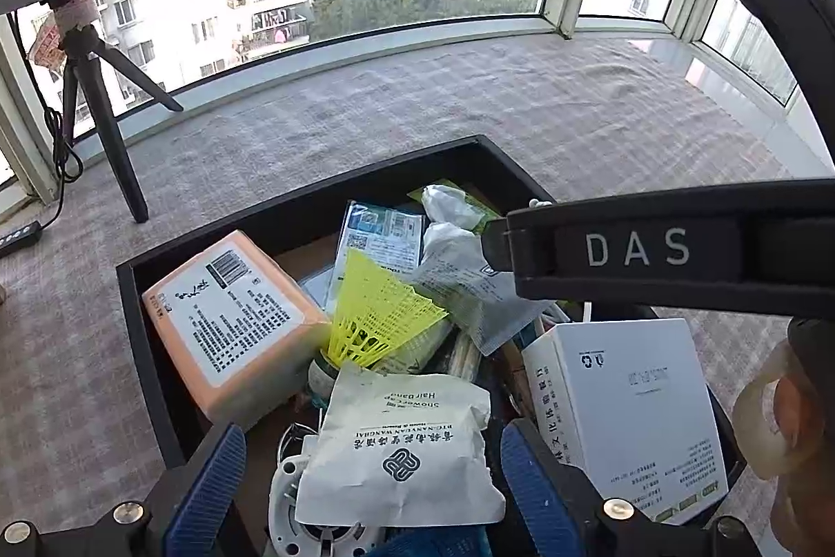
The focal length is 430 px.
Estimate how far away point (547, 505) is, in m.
0.078
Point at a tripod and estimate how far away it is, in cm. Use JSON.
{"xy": [105, 119], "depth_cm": 27.6}
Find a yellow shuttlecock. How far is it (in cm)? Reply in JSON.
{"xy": [377, 316], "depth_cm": 21.6}
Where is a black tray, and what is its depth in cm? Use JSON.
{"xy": [143, 326], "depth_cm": 23.6}
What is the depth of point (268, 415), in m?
0.254
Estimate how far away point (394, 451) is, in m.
0.150
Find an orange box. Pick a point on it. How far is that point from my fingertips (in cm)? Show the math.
Where the fingertips would meet: at (370, 422), depth ≈ 13.1 cm
Orange box: at (232, 319), depth ≈ 23.3 cm
Ahead = object depth - fingertip depth = 23.3 - 13.1 = 10.2 cm
Right of the fingertips ≈ -7.8 cm
Down from the fingertips ≈ -3.0 cm
Distance = √(ahead² + right² + down²) = √(10.2² + (-7.8)² + (-3.0)²) = 13.2 cm
